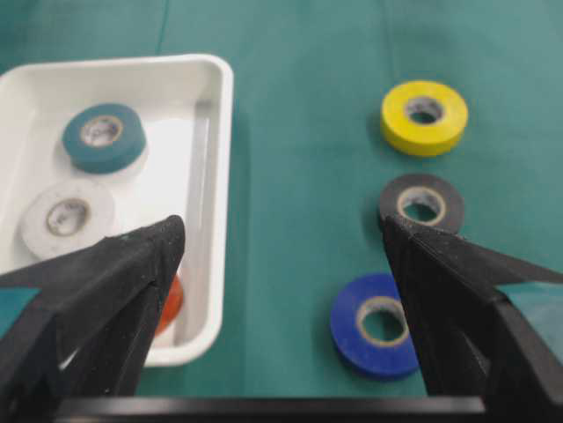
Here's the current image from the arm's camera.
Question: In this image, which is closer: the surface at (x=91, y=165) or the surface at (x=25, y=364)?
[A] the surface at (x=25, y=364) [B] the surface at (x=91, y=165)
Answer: [A] the surface at (x=25, y=364)

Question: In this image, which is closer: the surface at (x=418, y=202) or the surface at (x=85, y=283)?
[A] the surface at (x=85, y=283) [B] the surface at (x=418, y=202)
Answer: [A] the surface at (x=85, y=283)

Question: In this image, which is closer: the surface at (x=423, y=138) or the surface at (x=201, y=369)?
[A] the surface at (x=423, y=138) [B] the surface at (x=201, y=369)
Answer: [B] the surface at (x=201, y=369)

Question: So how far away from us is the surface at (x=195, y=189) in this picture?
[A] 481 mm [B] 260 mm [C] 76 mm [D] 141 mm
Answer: [A] 481 mm

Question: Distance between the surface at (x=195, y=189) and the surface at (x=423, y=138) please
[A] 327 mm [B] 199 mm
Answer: [B] 199 mm

